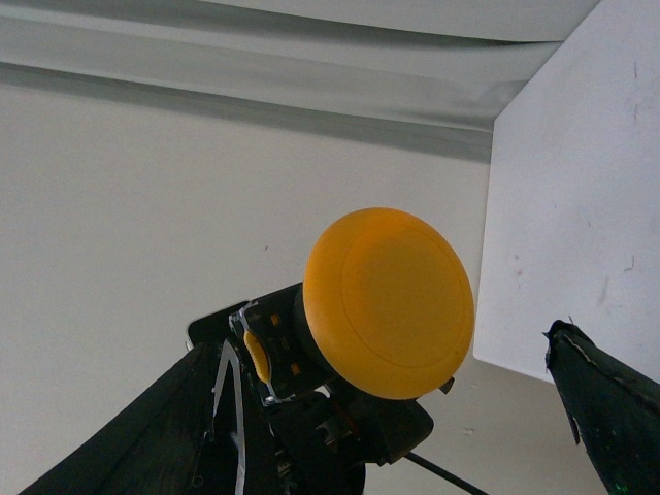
Operator: How far sideways, vertically and forward or back is the cap near 387,303 from the tool tip? Report lengths in meters.
Robot: right by 0.002 m / up by 0.025 m / back by 0.017 m
